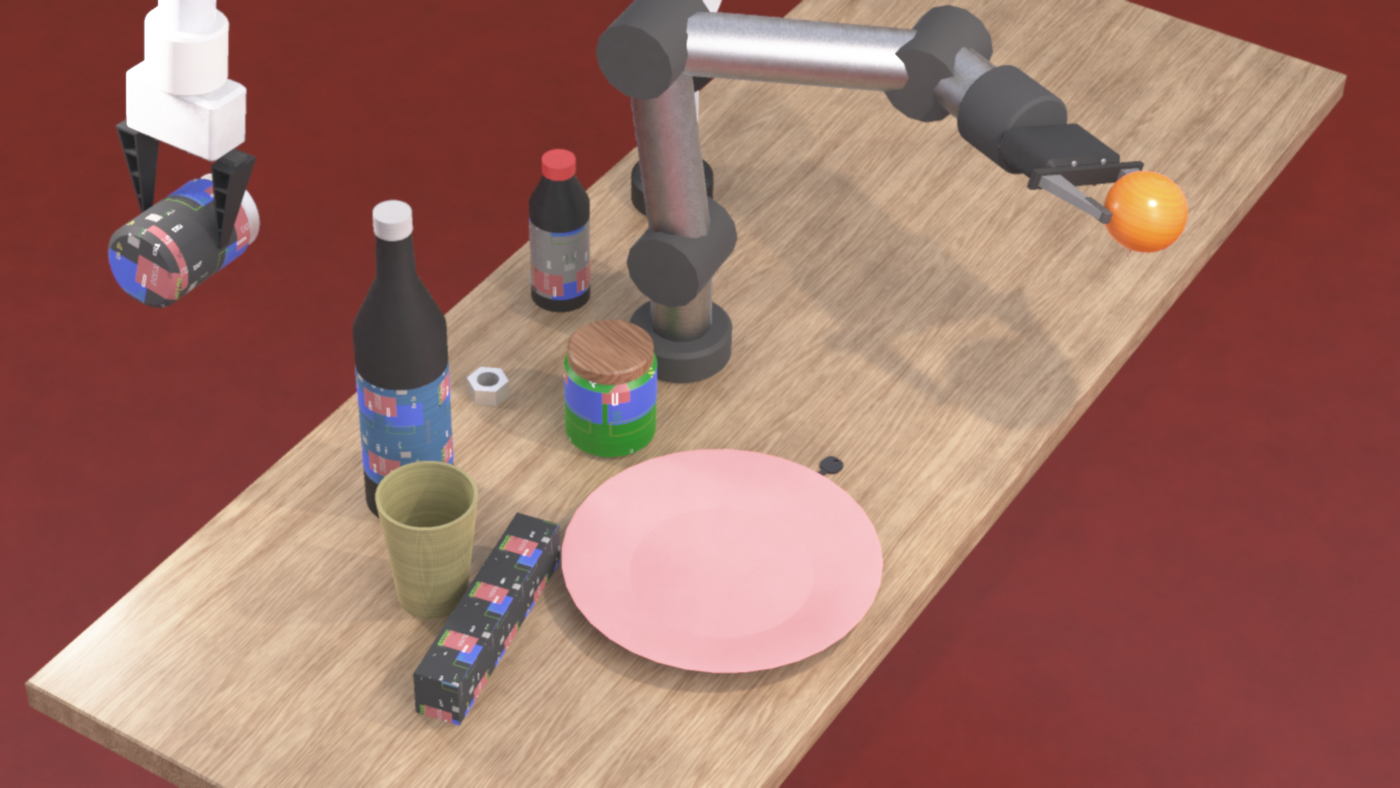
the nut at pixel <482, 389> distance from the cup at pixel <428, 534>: 0.29 metres
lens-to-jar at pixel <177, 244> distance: 2.38 metres
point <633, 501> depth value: 2.33 metres
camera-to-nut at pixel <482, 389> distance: 2.43 metres
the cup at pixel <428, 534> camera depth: 2.16 metres
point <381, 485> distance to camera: 2.20 metres
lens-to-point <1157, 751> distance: 3.00 metres
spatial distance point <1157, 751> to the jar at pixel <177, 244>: 1.25 metres
